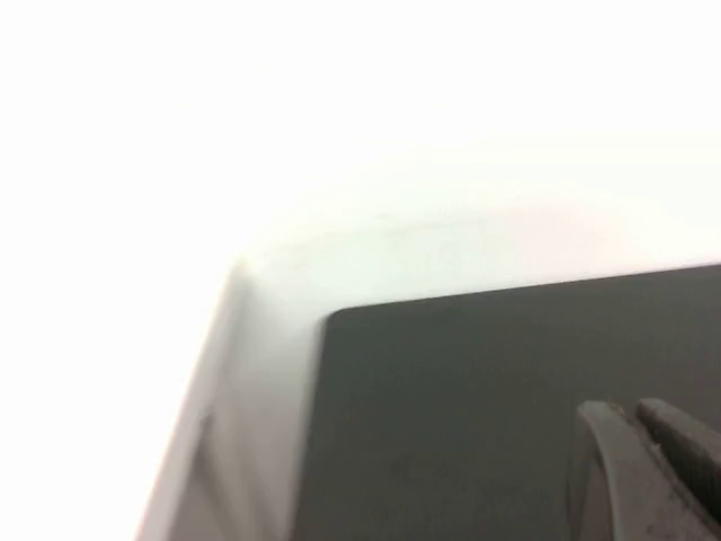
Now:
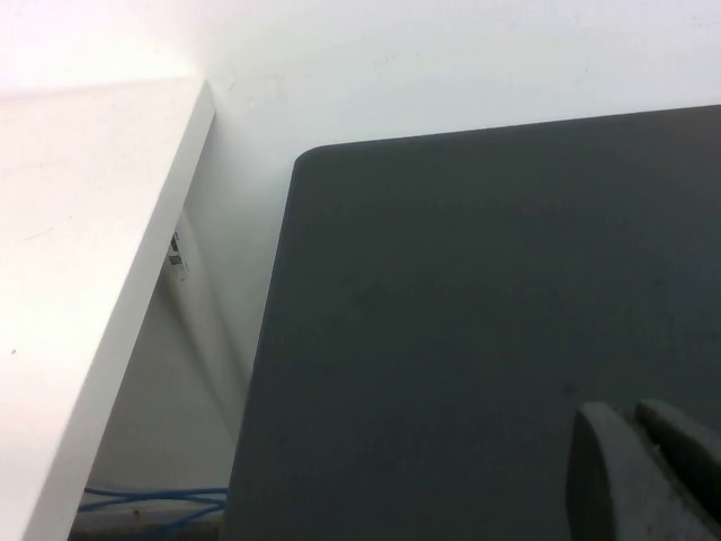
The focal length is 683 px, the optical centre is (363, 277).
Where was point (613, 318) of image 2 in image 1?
hidden
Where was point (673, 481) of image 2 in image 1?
on the gripper
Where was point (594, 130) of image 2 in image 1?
[588, 292]
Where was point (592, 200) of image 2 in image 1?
[593, 363]
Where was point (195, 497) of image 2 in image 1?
out of view
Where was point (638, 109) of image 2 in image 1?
[628, 271]
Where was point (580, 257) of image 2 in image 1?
hidden
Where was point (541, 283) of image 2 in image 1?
[550, 452]
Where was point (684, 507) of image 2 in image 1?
on the gripper
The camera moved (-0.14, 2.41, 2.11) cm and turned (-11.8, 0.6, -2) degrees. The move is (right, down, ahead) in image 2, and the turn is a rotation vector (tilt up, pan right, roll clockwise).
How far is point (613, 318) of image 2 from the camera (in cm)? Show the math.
In image 1: hidden, so can't triangulate
Estimated depth ≈ 48.1 cm
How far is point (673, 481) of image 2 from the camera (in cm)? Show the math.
In image 1: it moves with the camera, so can't triangulate
Estimated depth ≈ 8.8 cm
